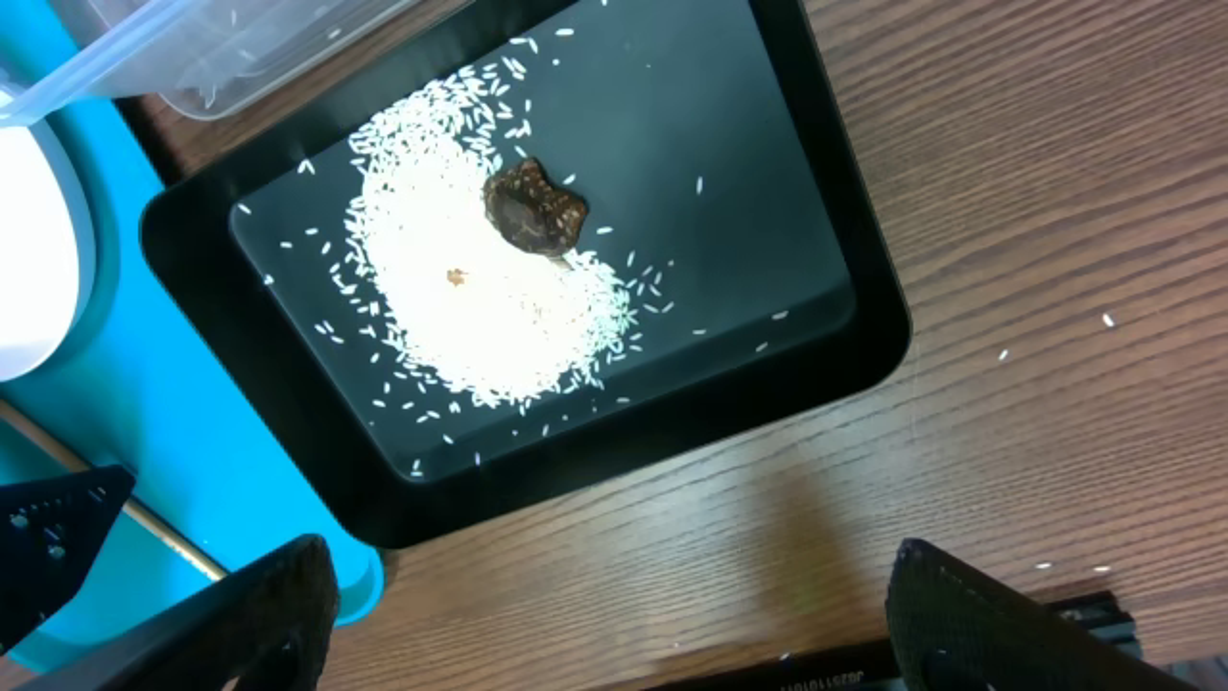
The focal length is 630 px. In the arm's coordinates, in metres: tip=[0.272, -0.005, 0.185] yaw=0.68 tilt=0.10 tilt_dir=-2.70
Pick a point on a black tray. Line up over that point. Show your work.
Black tray: pixel (856, 336)
Spot straight below the gripper: (653, 250)
Gap right in the picture ~ 0.089 m
Gap up in the picture ~ -0.035 m
Picture right, in the arm's axes = (cos(yaw), sin(yaw)) = (cos(0.68), sin(0.68)) = (0.778, 0.629)
Picture up, in the arm's axes = (-sin(yaw), cos(yaw)) = (-0.629, 0.778)
Move = gap right * picture right + gap up * picture up = 0.089 * (0.778, 0.629) + (-0.035) * (-0.629, 0.778) = (0.091, 0.029) m
Target = tip + move = (0.272, -0.005) + (0.091, 0.029) = (0.363, 0.024) m
Distance to move = sqrt(0.091**2 + 0.029**2) = 0.096 m
Lined up to begin with (within 0.02 m)? 0.096 >= 0.02, so no
